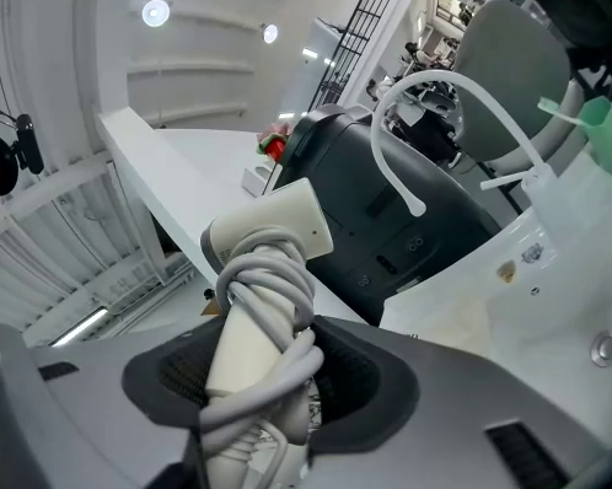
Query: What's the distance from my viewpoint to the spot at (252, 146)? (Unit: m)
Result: 2.68 m
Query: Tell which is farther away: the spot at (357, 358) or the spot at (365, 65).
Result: The spot at (365, 65)
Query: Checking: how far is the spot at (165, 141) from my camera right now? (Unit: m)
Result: 0.74 m
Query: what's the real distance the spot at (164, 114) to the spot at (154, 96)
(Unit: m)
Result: 0.56 m
